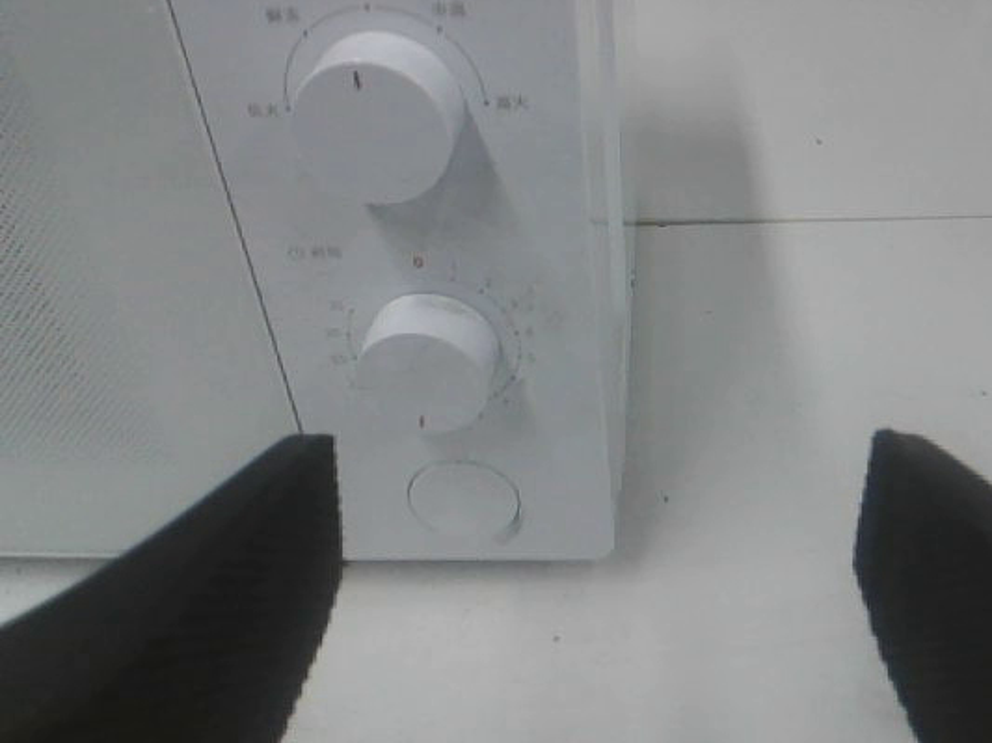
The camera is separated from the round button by 29.9 centimetres.
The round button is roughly 3.6 centimetres across.
